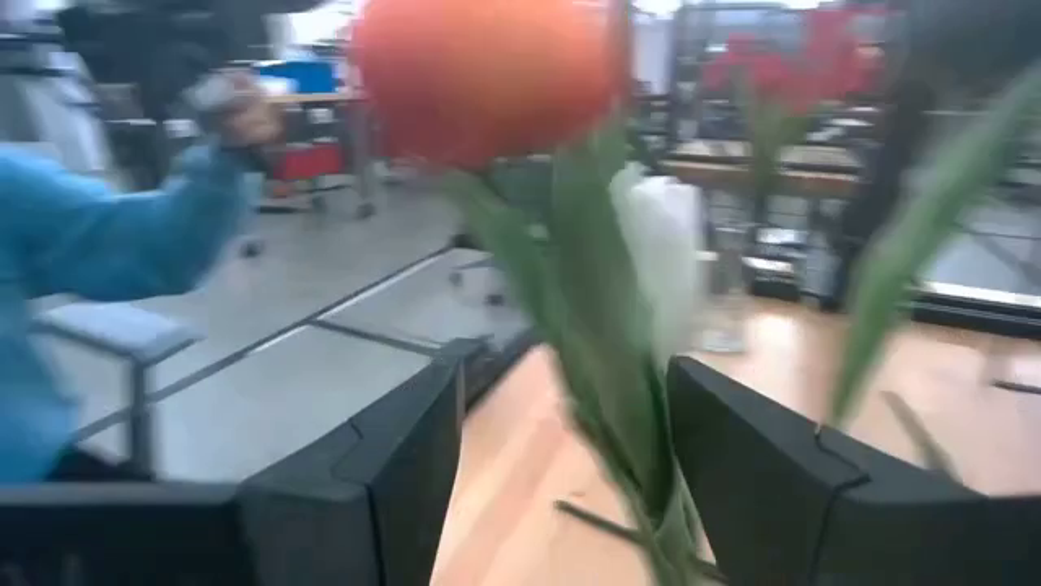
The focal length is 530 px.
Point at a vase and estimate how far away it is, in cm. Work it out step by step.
Pixel: (727, 275)
Opposite edges: (723, 352), (728, 222)
Span in the image = sqrt((728 - 723)^2 + (352 - 222)^2) = 130 px
Actual span ≈ 15.0 cm
Depth = focal length * actual span / span in the image = 530 * 15.0 / 130 = 61.2 cm
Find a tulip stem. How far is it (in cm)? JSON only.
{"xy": [615, 531], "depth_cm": 36.2}
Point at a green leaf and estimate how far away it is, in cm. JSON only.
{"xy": [919, 227], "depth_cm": 13.2}
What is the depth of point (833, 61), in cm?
45.2
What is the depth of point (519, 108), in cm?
9.8
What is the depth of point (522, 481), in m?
0.406
